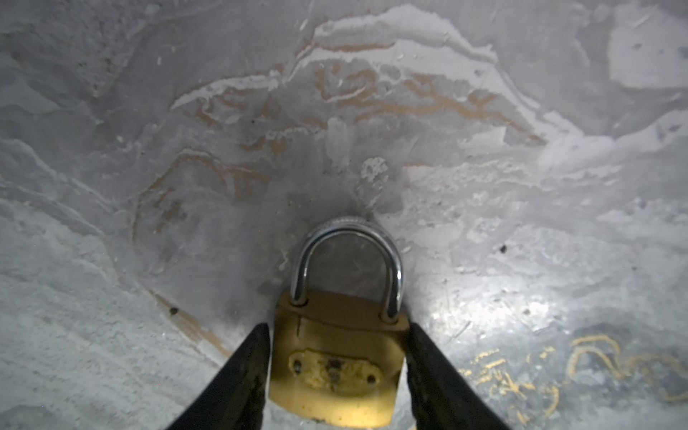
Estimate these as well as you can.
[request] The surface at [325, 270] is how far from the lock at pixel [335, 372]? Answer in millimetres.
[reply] ~33 mm
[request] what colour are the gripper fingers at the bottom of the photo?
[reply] the gripper fingers are black.
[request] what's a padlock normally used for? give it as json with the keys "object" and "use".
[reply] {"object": "padlock", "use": "securing things like gates, lockers or chains so they can't be opened without unlocking it"}
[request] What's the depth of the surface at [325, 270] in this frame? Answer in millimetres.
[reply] ~95 mm
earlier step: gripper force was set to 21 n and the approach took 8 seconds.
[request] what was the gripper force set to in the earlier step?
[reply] the gripper force was set to 21 n.
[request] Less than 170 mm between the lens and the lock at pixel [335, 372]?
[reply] yes
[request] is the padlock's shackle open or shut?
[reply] it looks shut
